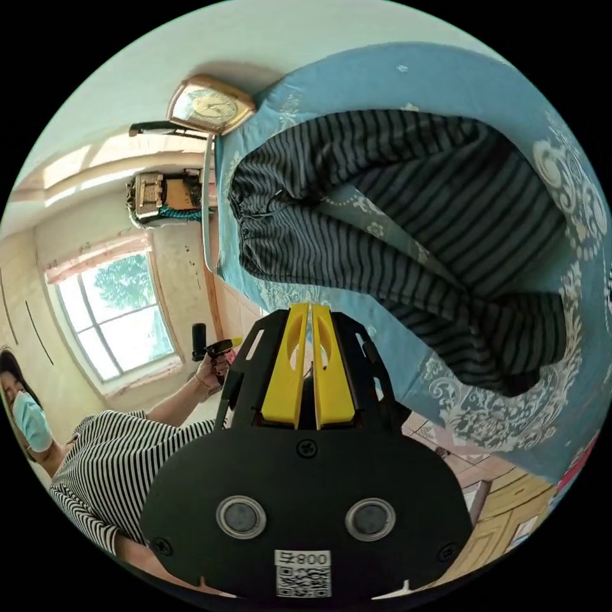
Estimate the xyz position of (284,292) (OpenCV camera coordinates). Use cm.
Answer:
(-8.4, -6.5, 63.5)

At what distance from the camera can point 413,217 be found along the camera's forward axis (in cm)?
27.6

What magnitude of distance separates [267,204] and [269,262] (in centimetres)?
19.6

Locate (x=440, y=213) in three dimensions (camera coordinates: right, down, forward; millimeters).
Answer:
(237, -173, 239)

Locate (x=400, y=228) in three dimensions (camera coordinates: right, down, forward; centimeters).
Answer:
(18.7, -16.5, 30.9)

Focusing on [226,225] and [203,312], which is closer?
[226,225]

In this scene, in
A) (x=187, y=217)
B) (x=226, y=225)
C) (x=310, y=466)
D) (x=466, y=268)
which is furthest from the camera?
(x=187, y=217)

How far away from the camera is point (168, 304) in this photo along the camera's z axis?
2.773m

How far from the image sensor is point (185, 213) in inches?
72.55

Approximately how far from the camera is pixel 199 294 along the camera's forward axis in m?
3.162

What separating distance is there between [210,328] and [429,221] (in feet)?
13.622

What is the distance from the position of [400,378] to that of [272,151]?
0.766m

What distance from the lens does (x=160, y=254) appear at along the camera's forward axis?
2.311 metres

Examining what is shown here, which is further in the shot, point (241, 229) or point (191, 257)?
point (191, 257)

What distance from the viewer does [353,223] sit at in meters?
0.374

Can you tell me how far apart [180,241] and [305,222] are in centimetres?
313.6

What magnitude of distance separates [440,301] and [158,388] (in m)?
4.983

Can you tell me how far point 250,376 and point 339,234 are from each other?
393 mm

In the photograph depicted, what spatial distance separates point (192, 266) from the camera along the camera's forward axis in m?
2.841

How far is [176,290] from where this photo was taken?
278.5 centimetres

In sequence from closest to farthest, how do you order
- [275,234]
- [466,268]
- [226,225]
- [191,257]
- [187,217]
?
[466,268], [275,234], [226,225], [187,217], [191,257]

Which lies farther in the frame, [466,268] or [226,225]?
[226,225]

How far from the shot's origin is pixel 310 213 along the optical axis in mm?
407
